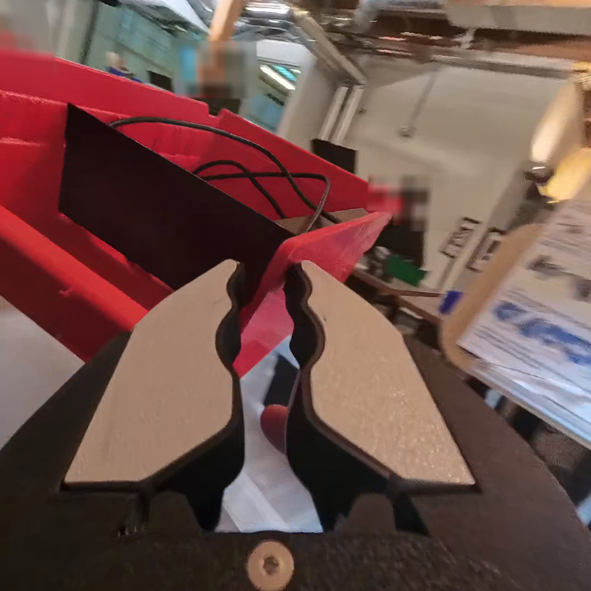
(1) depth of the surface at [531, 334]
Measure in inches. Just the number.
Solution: 20.4
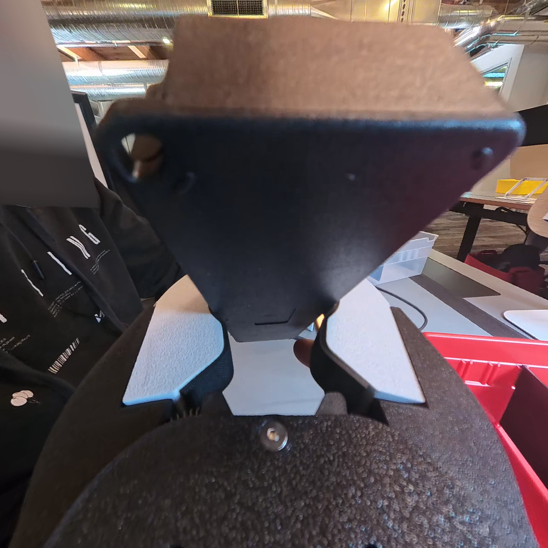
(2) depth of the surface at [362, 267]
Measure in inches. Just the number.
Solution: 2.5
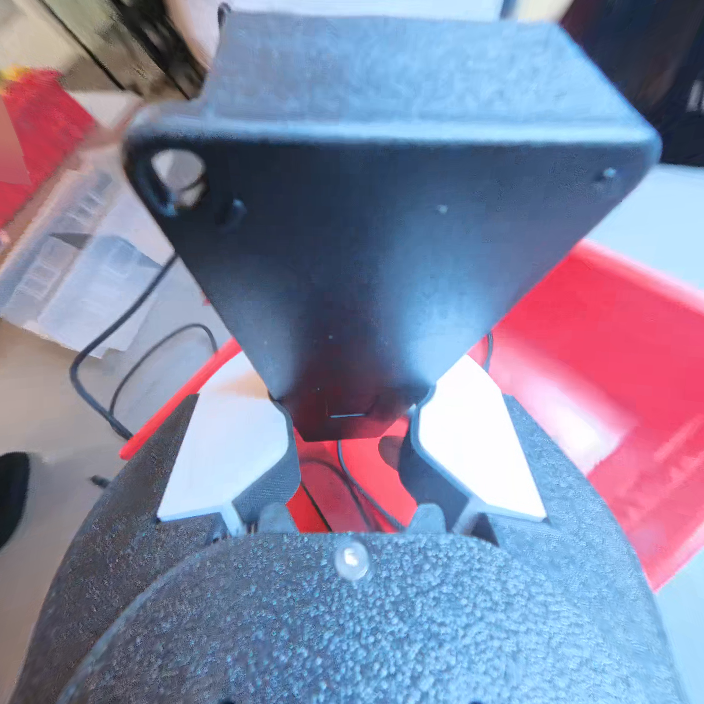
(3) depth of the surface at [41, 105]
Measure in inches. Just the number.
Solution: 24.7
